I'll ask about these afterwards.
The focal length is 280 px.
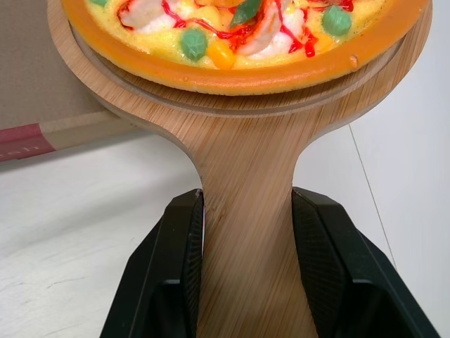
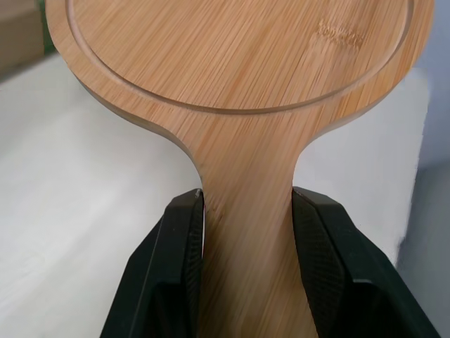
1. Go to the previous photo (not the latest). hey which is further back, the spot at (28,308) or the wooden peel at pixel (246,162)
The spot at (28,308)
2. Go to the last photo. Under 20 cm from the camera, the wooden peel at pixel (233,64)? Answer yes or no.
Yes
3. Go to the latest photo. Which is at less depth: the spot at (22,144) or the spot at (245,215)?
The spot at (245,215)
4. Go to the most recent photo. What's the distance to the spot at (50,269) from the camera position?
~16.0 cm
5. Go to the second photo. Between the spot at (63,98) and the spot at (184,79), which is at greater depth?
The spot at (63,98)
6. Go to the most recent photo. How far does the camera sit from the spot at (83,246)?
~17.1 cm
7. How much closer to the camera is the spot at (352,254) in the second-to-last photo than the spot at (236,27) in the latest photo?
6.2 cm
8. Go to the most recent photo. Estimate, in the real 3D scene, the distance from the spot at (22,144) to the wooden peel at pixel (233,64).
~15.0 cm
